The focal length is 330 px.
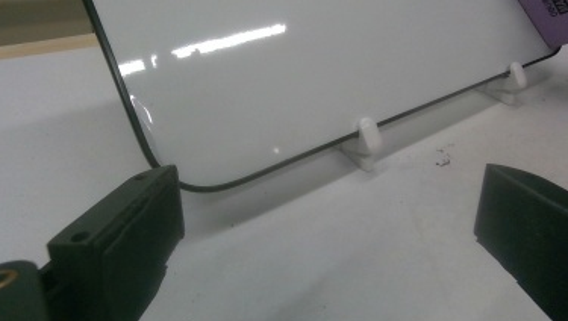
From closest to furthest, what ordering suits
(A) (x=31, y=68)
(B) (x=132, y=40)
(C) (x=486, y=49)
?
(B) (x=132, y=40) < (C) (x=486, y=49) < (A) (x=31, y=68)

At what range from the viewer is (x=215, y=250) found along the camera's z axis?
17.2 centimetres

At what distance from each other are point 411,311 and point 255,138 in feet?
0.37

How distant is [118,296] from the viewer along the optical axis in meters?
0.07

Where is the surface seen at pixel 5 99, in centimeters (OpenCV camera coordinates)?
(-21.8, -4.8, 26.4)

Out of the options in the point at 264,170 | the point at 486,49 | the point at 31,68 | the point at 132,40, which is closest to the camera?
the point at 132,40

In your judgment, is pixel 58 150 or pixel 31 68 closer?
pixel 58 150

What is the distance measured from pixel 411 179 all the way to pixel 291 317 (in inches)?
4.64

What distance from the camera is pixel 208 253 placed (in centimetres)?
17.1

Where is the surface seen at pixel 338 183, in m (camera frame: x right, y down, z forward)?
(0.035, 0.015, 0.208)

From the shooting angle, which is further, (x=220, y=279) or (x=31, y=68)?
(x=31, y=68)

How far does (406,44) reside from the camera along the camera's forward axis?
0.722ft

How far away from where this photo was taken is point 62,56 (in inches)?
12.37

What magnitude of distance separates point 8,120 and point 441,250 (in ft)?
1.00

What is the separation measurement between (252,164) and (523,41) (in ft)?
0.89

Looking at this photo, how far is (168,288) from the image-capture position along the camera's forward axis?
15.7 centimetres

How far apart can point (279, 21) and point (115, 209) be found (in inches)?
5.76

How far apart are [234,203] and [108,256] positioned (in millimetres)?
134

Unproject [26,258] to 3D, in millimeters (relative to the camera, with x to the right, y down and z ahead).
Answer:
(-128, 49, 169)

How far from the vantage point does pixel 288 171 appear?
21.4 centimetres

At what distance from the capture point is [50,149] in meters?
0.23

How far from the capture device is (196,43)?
0.542ft

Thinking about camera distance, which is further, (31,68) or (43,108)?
(31,68)
